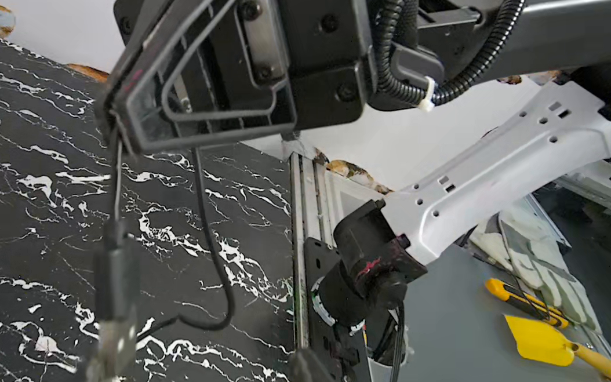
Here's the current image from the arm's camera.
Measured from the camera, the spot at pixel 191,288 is 0.44m away.
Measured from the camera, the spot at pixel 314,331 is 0.49m away.
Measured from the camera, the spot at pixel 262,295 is 0.49m away.
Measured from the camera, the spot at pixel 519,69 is 0.29m away.
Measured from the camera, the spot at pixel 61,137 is 0.47m away.
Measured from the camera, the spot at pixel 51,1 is 0.56m away.
